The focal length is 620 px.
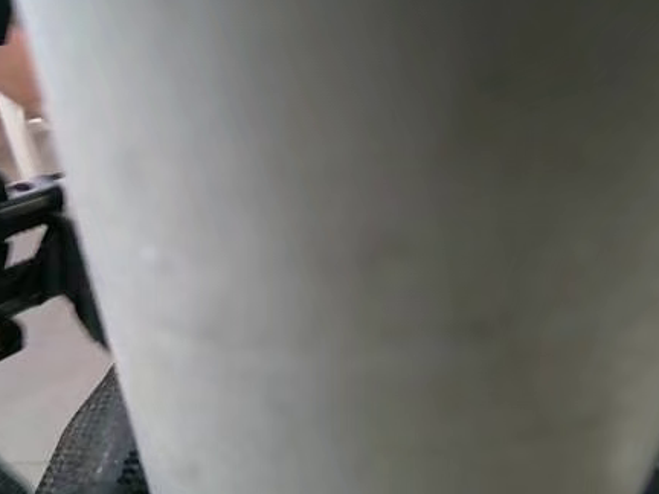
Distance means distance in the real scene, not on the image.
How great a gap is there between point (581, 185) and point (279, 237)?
0.079ft

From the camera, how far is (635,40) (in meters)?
0.044

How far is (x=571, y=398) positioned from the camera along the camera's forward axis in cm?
5.7

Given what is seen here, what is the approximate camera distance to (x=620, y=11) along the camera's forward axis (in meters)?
0.043

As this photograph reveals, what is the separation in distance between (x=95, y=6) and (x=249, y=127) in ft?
0.050

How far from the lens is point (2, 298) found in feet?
0.538

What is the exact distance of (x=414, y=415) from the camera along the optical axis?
0.186ft

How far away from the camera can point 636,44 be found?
44 mm

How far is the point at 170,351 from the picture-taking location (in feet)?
0.189

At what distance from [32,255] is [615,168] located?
16.4 centimetres

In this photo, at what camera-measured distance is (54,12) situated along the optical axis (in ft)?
0.154

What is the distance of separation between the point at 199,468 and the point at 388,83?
0.134 ft

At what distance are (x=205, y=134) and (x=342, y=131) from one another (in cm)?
1.1

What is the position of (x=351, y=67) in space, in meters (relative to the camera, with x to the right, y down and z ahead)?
(0.002, -0.013, 0.044)

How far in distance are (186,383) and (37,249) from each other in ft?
0.440

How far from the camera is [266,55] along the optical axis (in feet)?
0.144

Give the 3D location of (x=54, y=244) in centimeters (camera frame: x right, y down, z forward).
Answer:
(-7.9, 0.0, 17.0)

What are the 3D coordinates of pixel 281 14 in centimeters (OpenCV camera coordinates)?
(-0.3, -1.7, 4.3)
